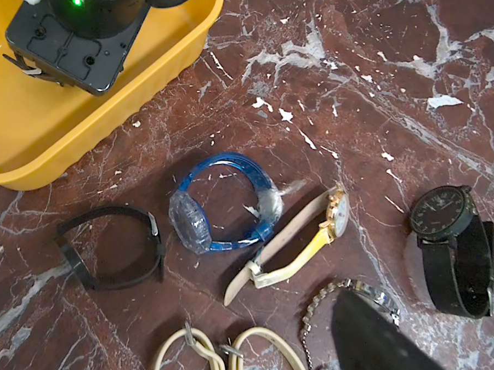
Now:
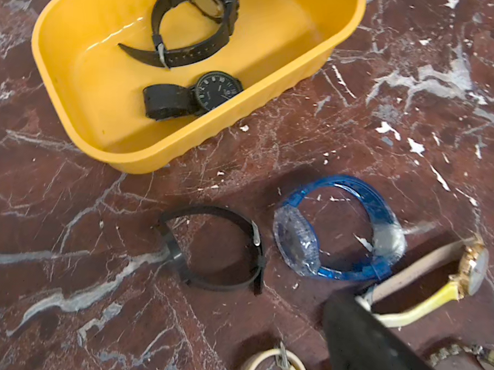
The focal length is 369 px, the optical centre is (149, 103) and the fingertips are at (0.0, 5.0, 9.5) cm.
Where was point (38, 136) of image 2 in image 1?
out of view
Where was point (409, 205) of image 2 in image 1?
[285, 168]
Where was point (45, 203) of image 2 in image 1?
out of view
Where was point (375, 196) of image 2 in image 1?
[254, 166]
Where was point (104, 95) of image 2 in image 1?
out of view
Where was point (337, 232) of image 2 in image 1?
[228, 205]
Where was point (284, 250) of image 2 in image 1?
[181, 233]
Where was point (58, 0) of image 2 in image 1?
out of view
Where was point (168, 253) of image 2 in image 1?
[69, 264]
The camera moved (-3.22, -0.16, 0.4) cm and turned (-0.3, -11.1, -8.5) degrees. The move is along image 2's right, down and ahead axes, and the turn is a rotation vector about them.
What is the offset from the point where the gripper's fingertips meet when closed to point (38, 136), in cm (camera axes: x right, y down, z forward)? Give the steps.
Match in image 1: out of view, so can't triangulate
Depth by eye ≈ 33.5 cm
Right of the camera ≈ -10.1 cm
Down from the camera ≈ 2.8 cm
Offset = (right, down, depth) − fingertips = (-10.1, 2.8, 33.5) − (0.0, 5.0, 9.5) = (-10.1, -2.2, 24.0) cm
Between the fingers? no
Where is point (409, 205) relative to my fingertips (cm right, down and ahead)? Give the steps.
Match in image 1: (285, 168)
Lens distortion: small
Without the rotation = (285, 168) rotated by (0.3, 11.1, 8.5) degrees = (361, 199)
Disparity in x = 361 − 409 = -48 px
Pixels from centre = 361 − 149 = 212 px
Depth = (focal length × move right − pixels from centre × move ahead) ÷ disparity = (369 × (-3.22) − 212 × 0.4) ÷ (-48) = (-1188.18 − 84.8) ÷ (-48) = -1272.98 ÷ (-48) = 26.5 cm
Right of the camera ≈ 18.7 cm
Down from the camera ≈ 6.8 cm
Offset = (right, down, depth) − fingertips = (18.7, 6.8, 26.5) − (0.0, 5.0, 9.5) = (18.7, 1.8, 17.0) cm
Between the fingers? no
